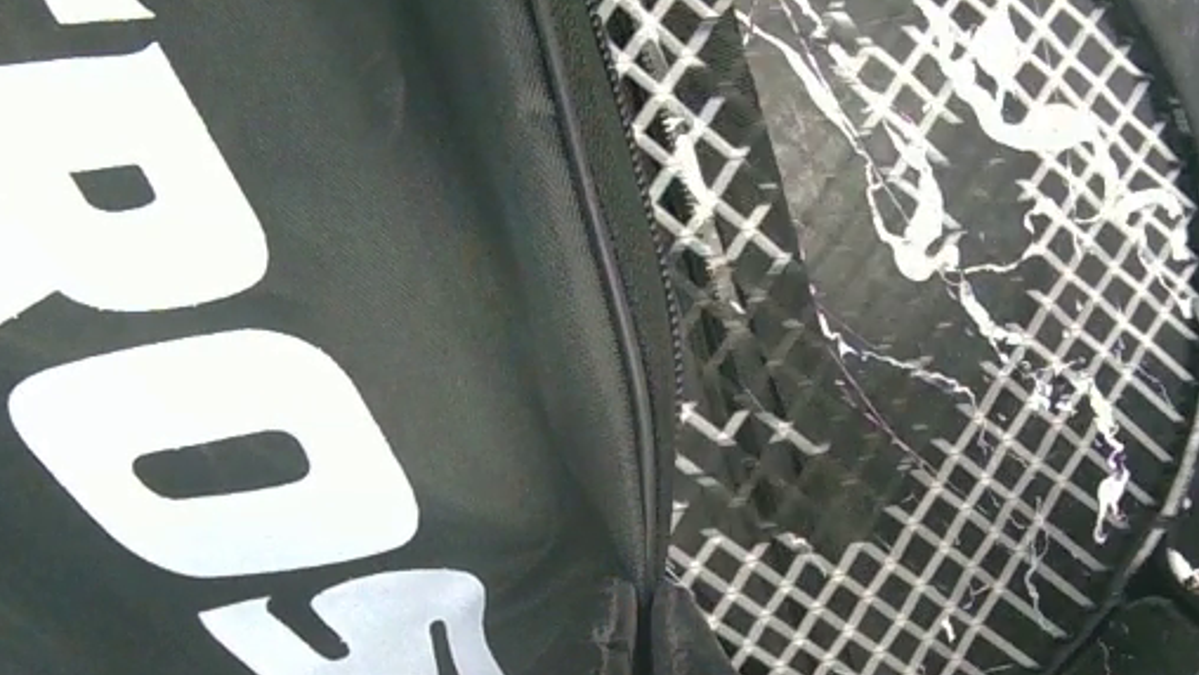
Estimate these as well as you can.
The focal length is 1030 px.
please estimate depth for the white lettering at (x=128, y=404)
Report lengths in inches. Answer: 7.6
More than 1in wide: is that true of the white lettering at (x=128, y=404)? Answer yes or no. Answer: yes
